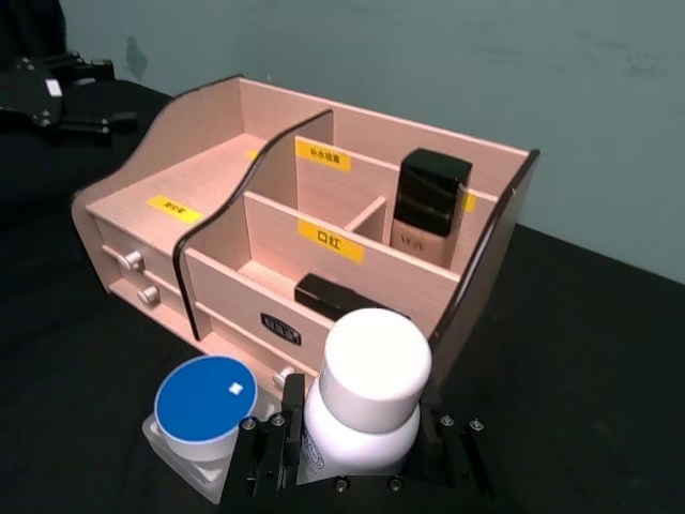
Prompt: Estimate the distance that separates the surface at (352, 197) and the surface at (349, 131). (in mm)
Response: 70 mm

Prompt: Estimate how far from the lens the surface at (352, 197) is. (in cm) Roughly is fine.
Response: 32 cm

